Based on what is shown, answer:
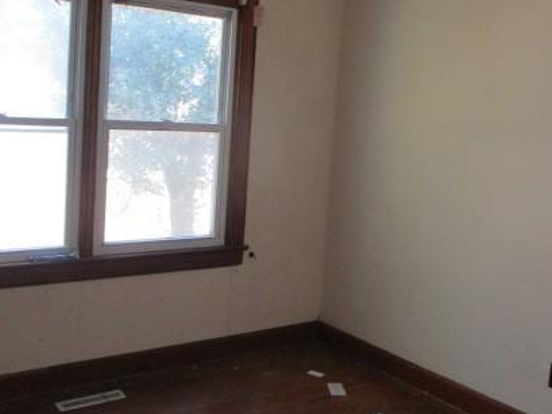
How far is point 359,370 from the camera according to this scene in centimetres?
384

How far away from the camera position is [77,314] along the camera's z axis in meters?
3.33

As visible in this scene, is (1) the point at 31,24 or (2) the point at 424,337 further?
(2) the point at 424,337

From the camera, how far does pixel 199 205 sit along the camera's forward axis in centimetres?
371

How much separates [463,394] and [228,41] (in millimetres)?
2282

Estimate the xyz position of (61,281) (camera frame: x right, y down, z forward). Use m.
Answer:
(-1.07, 0.37, 3.24)

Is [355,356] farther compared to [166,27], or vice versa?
[355,356]

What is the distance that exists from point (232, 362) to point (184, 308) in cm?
45

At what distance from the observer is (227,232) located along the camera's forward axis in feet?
12.4

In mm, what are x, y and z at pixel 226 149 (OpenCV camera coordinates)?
(-287, -335, 3700)

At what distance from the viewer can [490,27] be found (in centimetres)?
318

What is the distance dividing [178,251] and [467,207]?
1.57 m

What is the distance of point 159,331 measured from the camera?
362cm

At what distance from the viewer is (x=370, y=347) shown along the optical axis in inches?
154

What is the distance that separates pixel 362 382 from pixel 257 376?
0.59 meters

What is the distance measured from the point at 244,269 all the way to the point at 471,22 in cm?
189

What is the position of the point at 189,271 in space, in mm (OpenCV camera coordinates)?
(-488, 364, 3673)

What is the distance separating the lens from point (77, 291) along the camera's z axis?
331cm

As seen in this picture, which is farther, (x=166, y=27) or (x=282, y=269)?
(x=282, y=269)

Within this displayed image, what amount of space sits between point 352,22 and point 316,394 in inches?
87.0

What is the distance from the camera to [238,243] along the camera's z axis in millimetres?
3819
